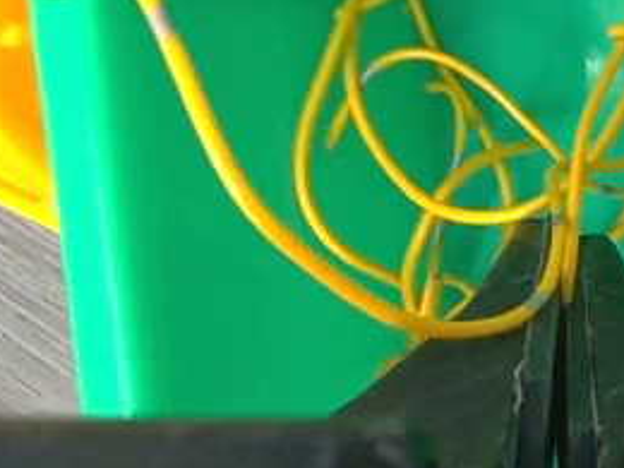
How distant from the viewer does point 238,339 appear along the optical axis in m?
0.147

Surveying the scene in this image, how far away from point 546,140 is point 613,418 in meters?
0.103

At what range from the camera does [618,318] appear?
102 millimetres

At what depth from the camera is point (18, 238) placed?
26.2cm

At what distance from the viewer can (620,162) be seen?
17.0 centimetres

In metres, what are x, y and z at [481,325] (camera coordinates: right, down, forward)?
(0.017, 0.009, 0.103)

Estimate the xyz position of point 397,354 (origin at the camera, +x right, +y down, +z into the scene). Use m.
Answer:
(0.015, 0.020, 0.177)

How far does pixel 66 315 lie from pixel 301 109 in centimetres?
11.8

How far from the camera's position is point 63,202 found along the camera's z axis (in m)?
0.134

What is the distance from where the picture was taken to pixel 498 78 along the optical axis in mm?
181

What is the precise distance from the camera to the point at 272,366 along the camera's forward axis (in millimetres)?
153

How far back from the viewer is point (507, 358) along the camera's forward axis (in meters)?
0.094

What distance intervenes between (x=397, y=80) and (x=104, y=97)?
0.061 meters

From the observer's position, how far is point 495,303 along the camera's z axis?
109 mm

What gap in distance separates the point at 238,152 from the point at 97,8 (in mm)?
30

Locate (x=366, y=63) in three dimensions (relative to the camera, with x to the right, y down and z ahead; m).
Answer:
(0.009, -0.028, 0.172)

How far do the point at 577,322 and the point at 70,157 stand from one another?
0.064 meters
